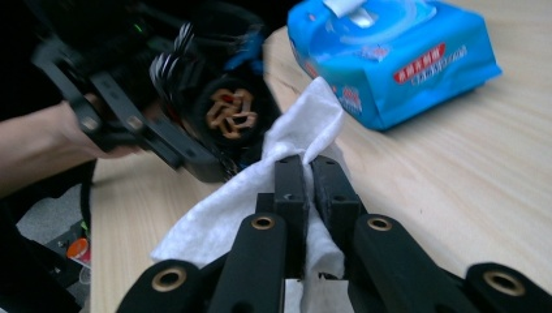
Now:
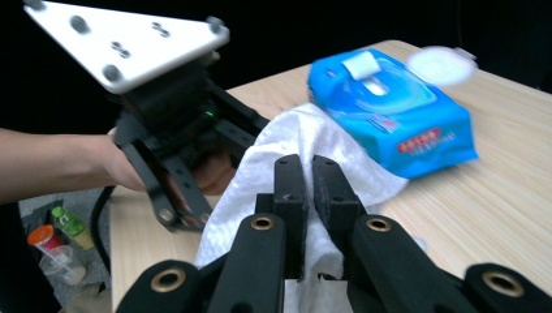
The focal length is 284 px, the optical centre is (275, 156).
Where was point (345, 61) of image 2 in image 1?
[327, 1]
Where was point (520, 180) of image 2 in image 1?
out of view
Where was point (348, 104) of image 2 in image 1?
[331, 45]
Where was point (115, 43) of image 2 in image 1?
out of view
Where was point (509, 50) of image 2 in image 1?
out of view
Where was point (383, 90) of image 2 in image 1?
[371, 20]
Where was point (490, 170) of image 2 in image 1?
[520, 86]
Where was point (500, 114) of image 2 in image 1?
[528, 21]
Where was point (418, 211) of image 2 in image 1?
[432, 151]
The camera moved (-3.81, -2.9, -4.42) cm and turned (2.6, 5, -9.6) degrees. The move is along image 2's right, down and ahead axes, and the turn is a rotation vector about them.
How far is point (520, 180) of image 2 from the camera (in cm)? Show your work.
Same point in image 1: out of view, so can't triangulate
Estimated depth ≈ 29.5 cm
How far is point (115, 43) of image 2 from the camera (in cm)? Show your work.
Same point in image 1: out of view, so can't triangulate
Estimated depth ≈ 12.7 cm
